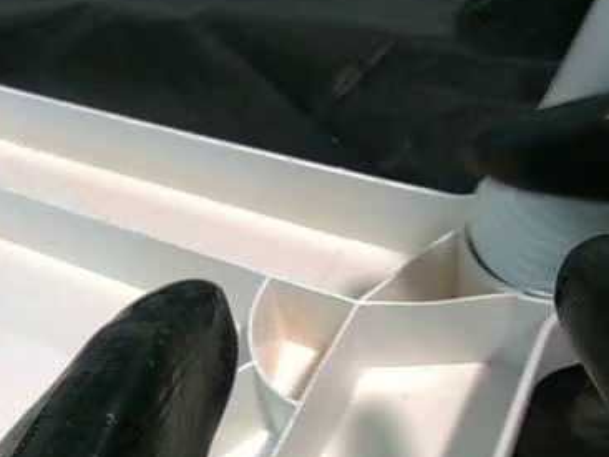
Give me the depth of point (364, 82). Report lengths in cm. 32 centimeters
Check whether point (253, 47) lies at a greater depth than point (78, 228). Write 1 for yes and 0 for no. 1
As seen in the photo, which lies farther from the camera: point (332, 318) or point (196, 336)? point (332, 318)
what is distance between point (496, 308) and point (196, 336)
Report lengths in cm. 13 centimeters
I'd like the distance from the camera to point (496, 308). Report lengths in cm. 19 centimeters
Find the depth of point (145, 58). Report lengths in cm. 35 centimeters
